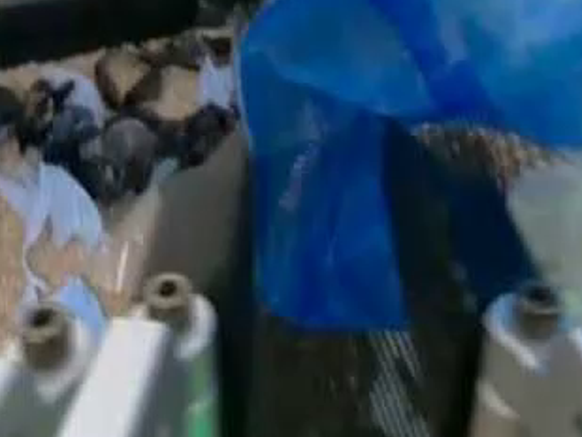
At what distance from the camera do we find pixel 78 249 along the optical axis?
0.413 m

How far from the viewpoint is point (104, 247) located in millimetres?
414

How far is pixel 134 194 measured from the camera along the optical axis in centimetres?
43.4

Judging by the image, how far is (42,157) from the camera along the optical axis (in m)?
0.431

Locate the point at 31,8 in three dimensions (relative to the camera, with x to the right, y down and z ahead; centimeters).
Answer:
(-21.1, -12.8, 48.6)

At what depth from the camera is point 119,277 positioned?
0.408 metres

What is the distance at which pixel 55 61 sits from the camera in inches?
20.28

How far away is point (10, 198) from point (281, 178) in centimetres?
36.9

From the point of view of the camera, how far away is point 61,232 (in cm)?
41.5

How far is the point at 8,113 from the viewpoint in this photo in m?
0.465

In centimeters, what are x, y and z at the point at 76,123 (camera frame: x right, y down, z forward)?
(-16.3, -5.4, 46.1)

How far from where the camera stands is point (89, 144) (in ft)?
1.479

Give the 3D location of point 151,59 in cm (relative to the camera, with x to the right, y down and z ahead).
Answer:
(-12.2, -10.5, 53.2)
